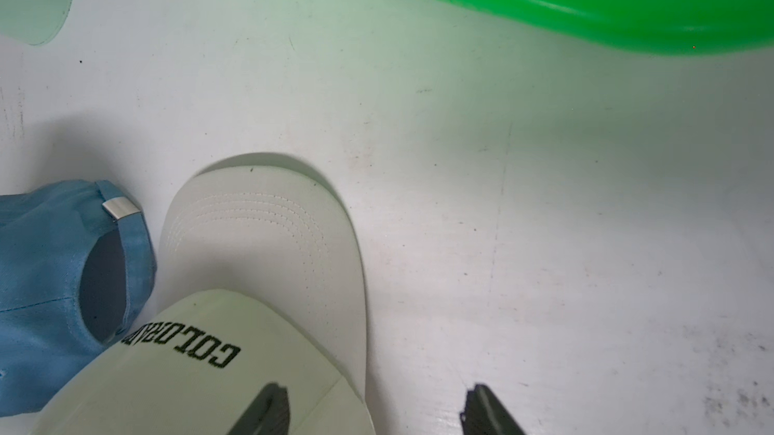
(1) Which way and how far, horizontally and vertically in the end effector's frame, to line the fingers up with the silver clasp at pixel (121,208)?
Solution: 7.8 inches left and 1.5 inches down
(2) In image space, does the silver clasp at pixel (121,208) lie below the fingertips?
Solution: No
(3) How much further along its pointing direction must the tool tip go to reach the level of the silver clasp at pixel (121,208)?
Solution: Around 7.1 inches
